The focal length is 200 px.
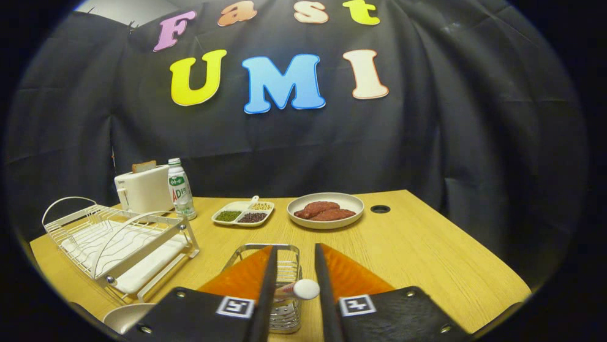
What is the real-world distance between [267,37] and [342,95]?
467mm

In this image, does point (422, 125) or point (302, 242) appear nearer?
point (302, 242)

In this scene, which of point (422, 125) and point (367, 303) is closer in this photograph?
point (367, 303)

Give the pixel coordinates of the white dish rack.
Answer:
(116,241)

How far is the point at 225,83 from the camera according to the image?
72.7 centimetres

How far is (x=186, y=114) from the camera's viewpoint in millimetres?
737

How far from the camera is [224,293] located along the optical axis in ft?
0.244

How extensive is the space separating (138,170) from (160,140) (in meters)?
0.369

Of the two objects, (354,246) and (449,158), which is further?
(449,158)

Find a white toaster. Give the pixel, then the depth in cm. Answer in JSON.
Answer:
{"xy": [143, 188], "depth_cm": 42.1}

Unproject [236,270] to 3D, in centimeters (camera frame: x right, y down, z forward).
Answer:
(-3.9, 6.8, 10.0)

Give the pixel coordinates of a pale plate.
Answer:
(127,316)

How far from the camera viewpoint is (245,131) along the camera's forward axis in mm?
760

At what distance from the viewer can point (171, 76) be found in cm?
70.3

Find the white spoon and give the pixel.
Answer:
[302, 289]

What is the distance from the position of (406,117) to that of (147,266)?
0.975 meters

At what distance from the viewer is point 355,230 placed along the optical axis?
1.329 ft

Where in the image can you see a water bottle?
(180, 188)

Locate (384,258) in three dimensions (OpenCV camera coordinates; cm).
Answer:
(13.5, 16.5, 28.3)

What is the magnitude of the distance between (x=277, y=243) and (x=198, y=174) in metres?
0.582

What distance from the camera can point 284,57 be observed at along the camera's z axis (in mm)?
720

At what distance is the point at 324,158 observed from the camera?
784 mm

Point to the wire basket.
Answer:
(286, 262)
